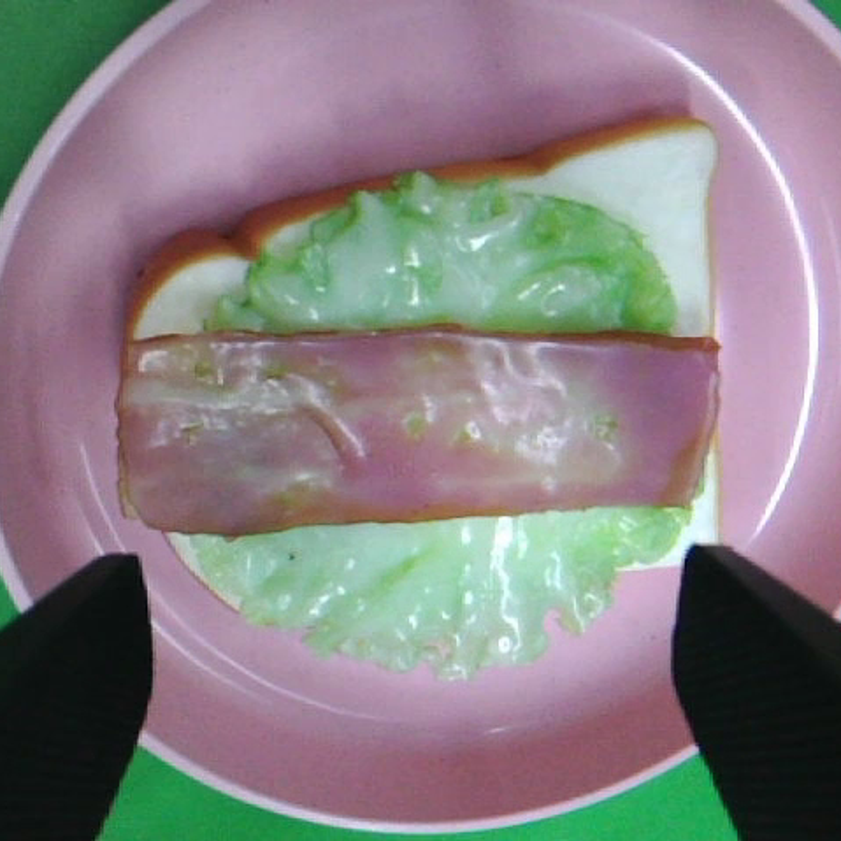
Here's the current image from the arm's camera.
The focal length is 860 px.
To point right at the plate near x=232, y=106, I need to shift 1.3 inches left and 2.5 inches up.
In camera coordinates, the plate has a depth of 6.8 inches.
